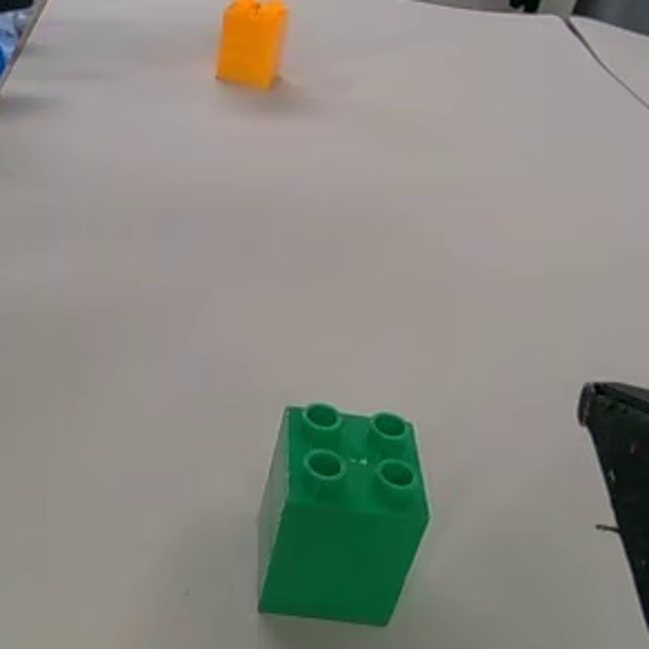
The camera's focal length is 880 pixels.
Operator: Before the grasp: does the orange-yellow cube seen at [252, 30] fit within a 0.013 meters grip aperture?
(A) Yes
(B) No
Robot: B
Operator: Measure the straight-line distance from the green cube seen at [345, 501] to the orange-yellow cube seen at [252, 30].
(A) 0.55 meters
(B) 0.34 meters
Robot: B
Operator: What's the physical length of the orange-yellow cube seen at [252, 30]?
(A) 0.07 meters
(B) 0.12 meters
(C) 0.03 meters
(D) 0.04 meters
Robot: D
